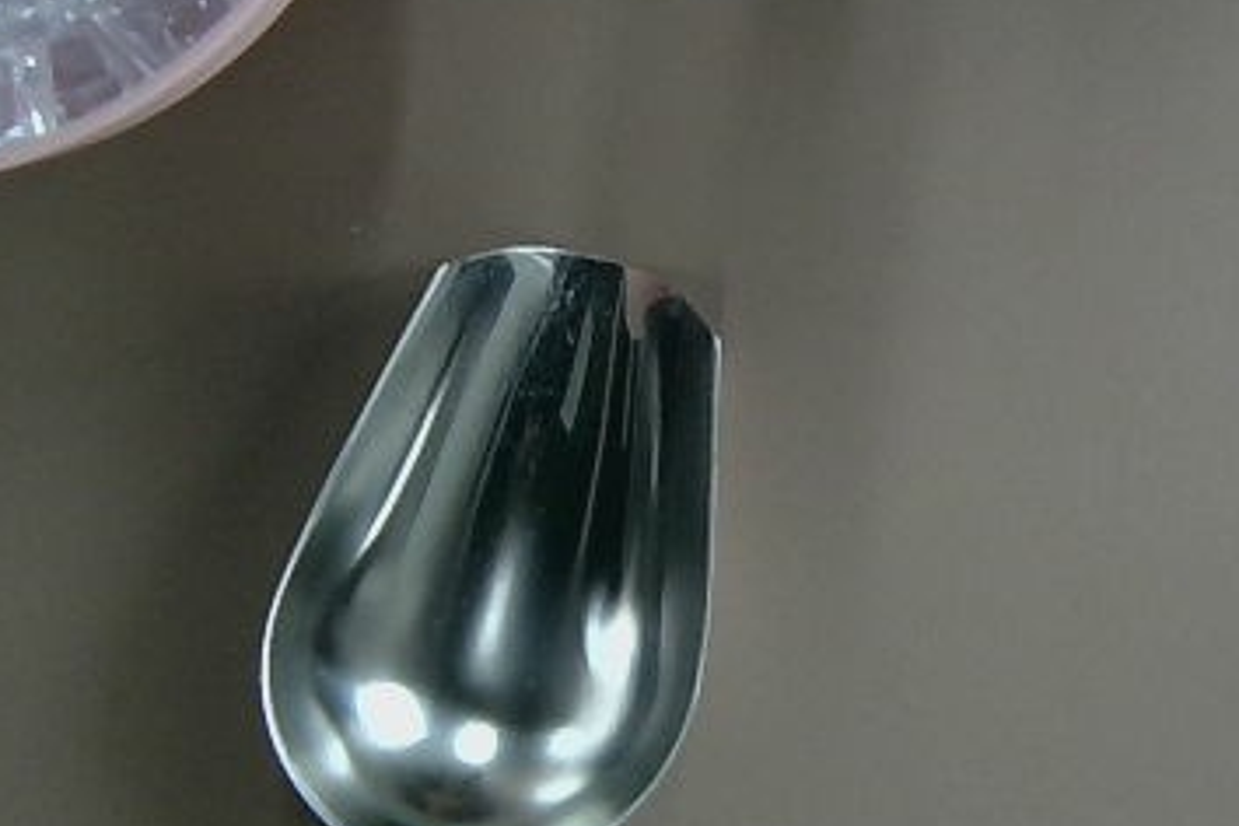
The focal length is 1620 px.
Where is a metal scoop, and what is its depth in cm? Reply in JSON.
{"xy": [505, 575], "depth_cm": 38.1}
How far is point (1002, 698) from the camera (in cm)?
42.3
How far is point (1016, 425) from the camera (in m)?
0.424
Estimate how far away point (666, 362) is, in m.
0.404
